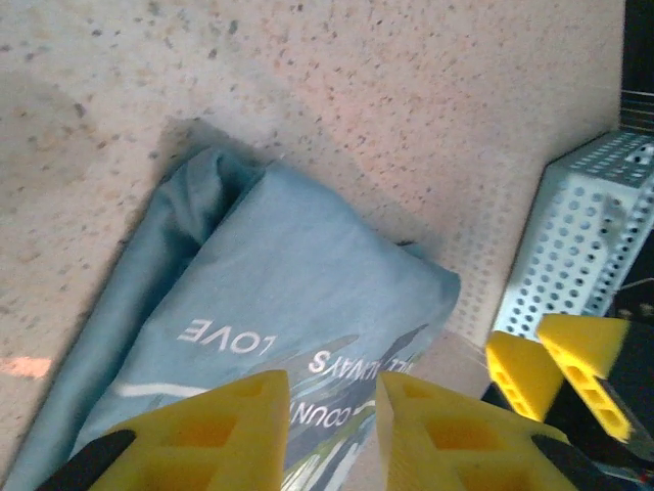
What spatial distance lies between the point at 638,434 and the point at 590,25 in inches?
12.26

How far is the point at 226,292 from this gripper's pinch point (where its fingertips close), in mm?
73

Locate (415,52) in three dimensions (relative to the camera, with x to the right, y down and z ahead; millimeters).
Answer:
(45, -98, 201)

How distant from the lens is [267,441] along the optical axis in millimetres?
70

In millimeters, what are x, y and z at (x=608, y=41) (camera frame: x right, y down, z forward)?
(261, -189, 365)

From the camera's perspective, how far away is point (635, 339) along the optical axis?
0.634 feet

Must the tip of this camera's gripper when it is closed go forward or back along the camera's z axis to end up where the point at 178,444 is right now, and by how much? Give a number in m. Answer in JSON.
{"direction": "back", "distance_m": 0.027}

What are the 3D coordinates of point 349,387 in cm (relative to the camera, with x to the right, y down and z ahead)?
(1.3, 8.1, 22.7)

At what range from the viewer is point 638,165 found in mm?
380

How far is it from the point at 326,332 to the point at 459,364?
349mm

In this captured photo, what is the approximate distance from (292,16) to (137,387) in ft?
0.502

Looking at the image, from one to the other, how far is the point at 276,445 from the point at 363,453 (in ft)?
1.176

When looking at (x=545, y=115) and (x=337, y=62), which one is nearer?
(x=337, y=62)

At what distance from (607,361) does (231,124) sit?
203mm

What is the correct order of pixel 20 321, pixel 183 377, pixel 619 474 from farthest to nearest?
pixel 619 474 > pixel 183 377 > pixel 20 321

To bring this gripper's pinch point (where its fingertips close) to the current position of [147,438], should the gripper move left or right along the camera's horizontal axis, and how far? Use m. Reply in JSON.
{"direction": "left", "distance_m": 0.030}

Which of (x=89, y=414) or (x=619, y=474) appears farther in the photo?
(x=619, y=474)

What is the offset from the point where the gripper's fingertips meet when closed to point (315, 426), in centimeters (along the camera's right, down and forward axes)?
(-0.8, 6.6, 12.6)

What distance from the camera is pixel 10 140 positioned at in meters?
0.108

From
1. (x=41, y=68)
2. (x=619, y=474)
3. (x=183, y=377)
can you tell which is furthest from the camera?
(x=619, y=474)

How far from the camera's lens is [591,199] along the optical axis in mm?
366

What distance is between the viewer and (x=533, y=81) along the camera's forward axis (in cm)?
30.1

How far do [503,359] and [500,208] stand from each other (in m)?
0.150

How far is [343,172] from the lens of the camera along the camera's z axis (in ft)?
0.668

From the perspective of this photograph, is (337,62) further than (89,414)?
Yes

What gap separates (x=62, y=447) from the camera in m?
0.153

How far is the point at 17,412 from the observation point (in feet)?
0.466
